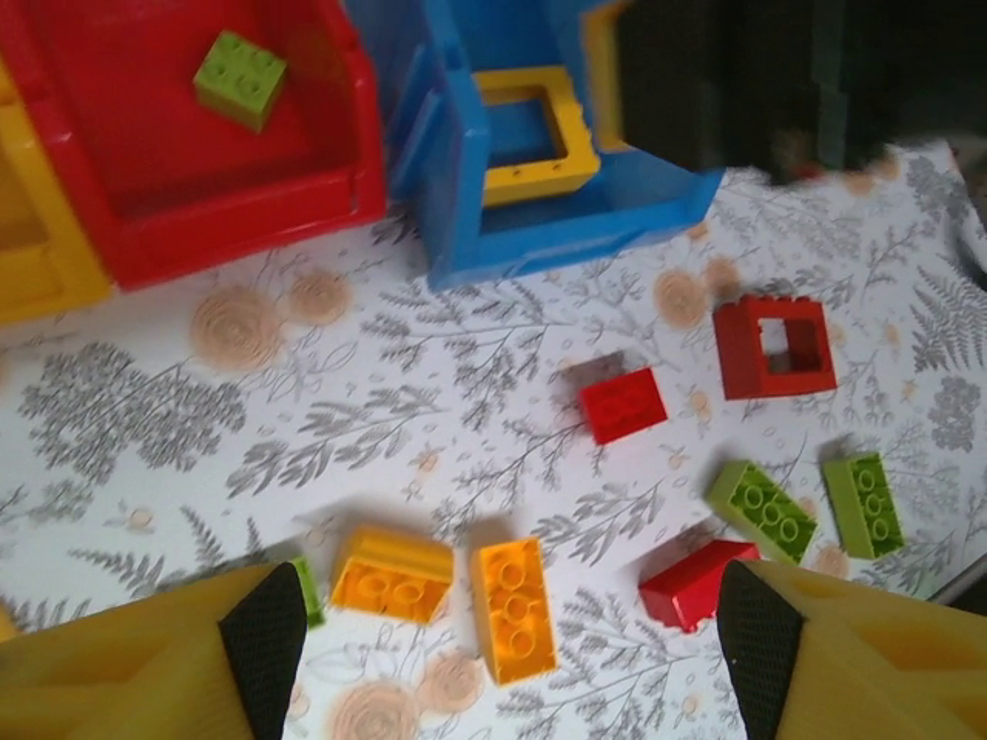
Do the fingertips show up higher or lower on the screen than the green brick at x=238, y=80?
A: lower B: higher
A
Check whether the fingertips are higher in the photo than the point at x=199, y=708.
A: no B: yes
B
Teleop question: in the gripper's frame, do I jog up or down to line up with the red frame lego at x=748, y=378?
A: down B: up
A
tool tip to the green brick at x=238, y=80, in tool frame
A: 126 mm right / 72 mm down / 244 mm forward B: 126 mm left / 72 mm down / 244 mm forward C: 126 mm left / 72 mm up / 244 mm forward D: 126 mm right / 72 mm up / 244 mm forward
C
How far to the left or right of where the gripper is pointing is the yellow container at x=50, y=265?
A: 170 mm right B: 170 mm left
B
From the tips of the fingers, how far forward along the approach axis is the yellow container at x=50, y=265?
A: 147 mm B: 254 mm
A
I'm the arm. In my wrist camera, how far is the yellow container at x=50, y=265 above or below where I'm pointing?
10 mm up
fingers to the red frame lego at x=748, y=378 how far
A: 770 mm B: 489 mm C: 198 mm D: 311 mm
D
